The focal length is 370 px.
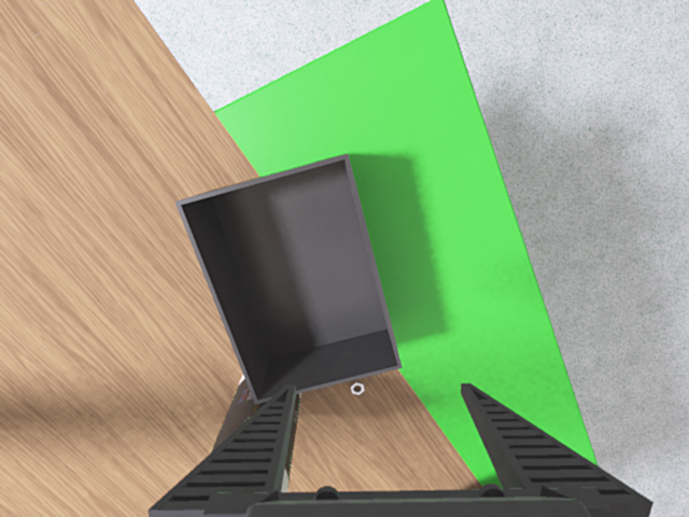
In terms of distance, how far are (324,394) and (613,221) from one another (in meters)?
1.291

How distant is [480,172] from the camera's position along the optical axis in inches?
9.91

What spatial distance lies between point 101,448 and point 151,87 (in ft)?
0.936

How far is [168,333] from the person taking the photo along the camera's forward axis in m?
0.279

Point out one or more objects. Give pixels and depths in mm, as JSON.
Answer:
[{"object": "bin", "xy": [294, 277], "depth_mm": 266}, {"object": "nut", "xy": [356, 383], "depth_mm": 289}]

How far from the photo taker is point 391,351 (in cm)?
24.8

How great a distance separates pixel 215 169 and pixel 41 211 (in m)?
0.123

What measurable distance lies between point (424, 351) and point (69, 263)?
0.876 ft

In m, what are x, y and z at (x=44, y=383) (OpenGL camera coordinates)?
(-0.233, -0.098, -0.289)

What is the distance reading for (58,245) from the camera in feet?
0.848

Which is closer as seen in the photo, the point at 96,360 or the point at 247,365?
the point at 247,365

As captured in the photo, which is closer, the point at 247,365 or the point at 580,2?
the point at 247,365

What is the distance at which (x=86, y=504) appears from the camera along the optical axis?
0.323 metres

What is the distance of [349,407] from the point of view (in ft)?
0.988

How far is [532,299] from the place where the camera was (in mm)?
279

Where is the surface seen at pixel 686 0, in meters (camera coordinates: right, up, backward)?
(0.951, 0.718, -1.034)

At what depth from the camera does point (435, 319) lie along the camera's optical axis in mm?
281

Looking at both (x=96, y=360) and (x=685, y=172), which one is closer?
(x=96, y=360)
